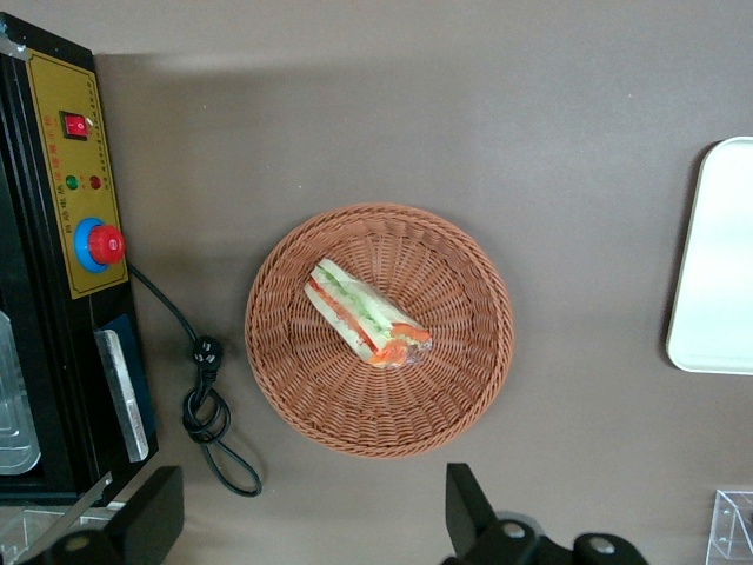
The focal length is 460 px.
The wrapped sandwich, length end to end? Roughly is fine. 15 cm or so.
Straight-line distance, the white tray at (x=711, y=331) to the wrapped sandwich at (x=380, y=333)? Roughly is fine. About 40 cm apart.
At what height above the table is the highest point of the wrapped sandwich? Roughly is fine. Its top is 13 cm up.
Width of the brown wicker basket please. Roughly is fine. Somewhere near 29 cm.
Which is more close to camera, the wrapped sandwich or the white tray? Going with the wrapped sandwich.
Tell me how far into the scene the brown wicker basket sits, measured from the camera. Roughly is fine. Roughly 52 cm from the viewpoint.
